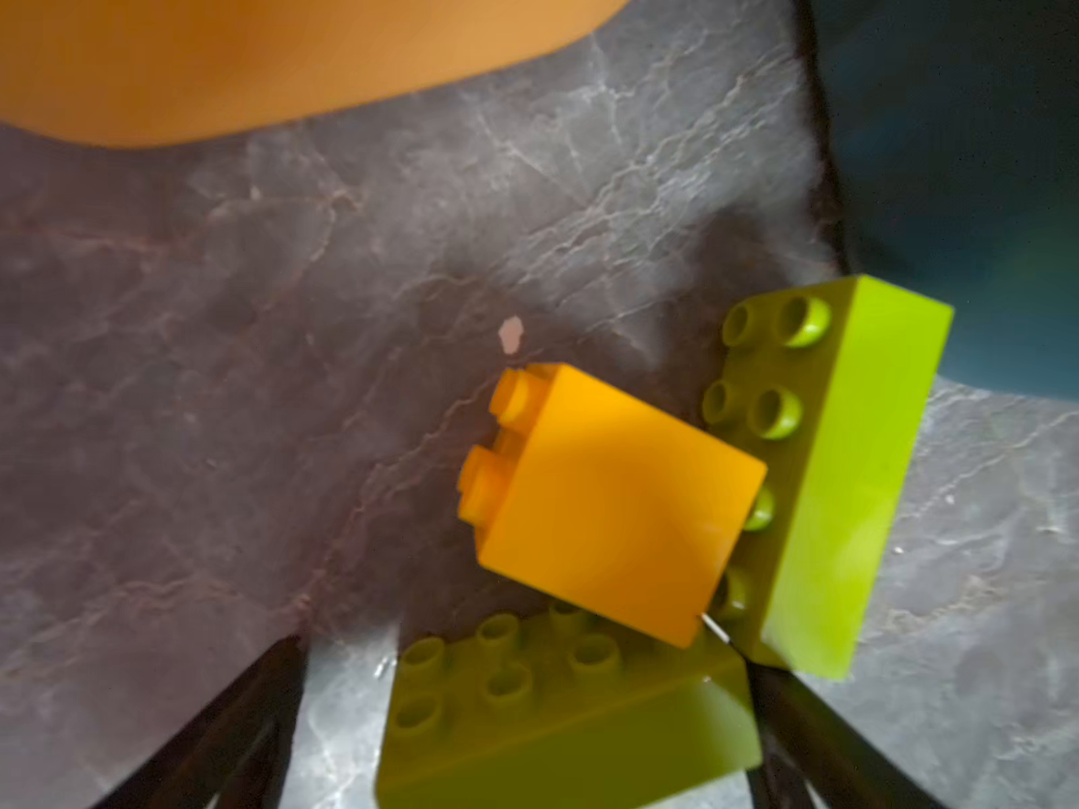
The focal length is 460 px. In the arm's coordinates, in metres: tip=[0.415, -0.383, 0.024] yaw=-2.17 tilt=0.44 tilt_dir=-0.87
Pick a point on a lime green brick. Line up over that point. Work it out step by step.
Lime green brick: at (817, 397)
Spot straight below the gripper: (509, 665)
Error right in the picture ≈ 0.049 m
Error up in the picture ≈ 0.052 m
Picture right, in the arm's axes = (cos(yaw), sin(yaw)) = (cos(-2.17), sin(-2.17)) = (-0.564, -0.826)
Picture up, in the arm's axes = (-sin(yaw), cos(yaw)) = (0.826, -0.564)
Move = error right * picture right + error up * picture up = 0.049 * (-0.564, -0.826) + 0.052 * (0.826, -0.564) = (0.015, -0.070) m
New position = tip + move = (0.415, -0.383) + (0.015, -0.070) = (0.430, -0.453) m
Length of the move = sqrt(0.015^2 + (-0.070)^2) = 0.072 m
Lined up to begin with (within 0.02 m)? 0.072 >= 0.02, so no
